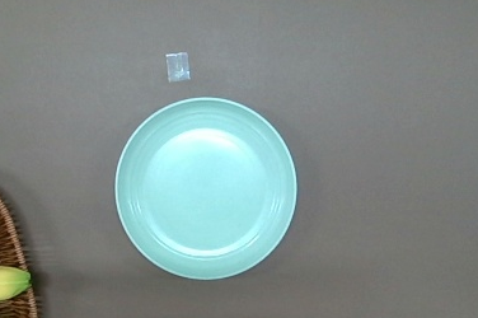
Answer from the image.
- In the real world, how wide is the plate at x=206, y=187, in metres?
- My estimate is 0.199 m.
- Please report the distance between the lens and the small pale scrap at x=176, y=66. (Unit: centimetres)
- Estimated at 54.5 cm.
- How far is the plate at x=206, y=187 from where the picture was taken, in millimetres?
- Maybe 555 mm.
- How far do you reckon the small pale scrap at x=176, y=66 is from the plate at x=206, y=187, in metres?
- About 0.138 m apart.
